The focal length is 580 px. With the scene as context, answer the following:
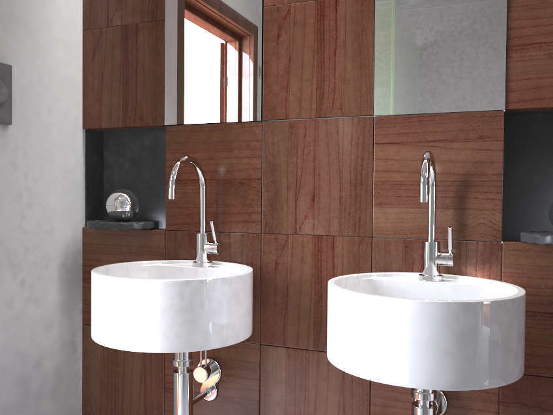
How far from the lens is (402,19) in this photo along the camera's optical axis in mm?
1487

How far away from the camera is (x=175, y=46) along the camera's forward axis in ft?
5.66

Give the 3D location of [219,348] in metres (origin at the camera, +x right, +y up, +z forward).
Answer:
(-0.17, -0.41, 1.69)

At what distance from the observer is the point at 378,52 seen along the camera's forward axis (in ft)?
4.96

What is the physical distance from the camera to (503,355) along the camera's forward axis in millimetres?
1109

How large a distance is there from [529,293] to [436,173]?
14.2 inches

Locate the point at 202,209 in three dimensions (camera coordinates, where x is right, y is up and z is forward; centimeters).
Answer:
(-21, -1, 164)

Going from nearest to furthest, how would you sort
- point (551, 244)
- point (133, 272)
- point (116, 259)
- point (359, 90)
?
point (551, 244)
point (359, 90)
point (133, 272)
point (116, 259)

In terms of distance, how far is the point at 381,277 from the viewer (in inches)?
57.3

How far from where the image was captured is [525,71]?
4.57 feet

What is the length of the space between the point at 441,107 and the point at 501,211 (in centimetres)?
29

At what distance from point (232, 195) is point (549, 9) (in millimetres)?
928

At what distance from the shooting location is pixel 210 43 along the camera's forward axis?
1.68 meters

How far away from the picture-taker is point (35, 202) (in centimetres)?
167

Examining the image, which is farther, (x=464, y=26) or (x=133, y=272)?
(x=133, y=272)

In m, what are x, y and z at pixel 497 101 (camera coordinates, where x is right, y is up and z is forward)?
(0.53, 0.25, 1.41)

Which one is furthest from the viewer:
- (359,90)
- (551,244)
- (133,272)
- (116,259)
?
(116,259)

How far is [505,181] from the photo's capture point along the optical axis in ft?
4.99

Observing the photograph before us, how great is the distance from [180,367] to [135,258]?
412mm

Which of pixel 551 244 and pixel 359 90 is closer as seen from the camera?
pixel 551 244

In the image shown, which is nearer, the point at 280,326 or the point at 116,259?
the point at 280,326

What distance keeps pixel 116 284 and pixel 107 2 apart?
0.97 m

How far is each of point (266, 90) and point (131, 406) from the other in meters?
1.06
